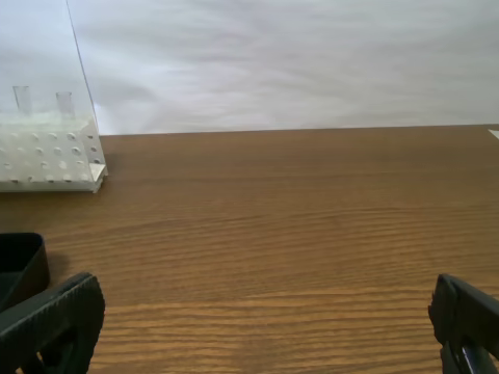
the rack at (24, 157) horizontal side vs hand: left
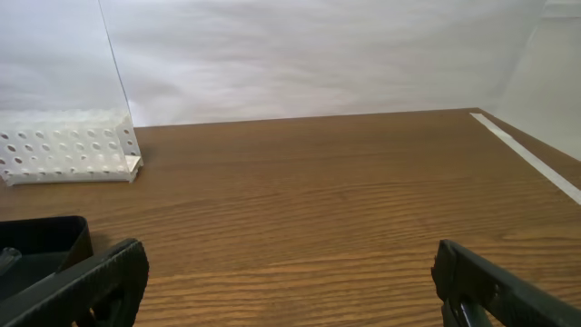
the rack at (66, 146) horizontal side vs hand: left
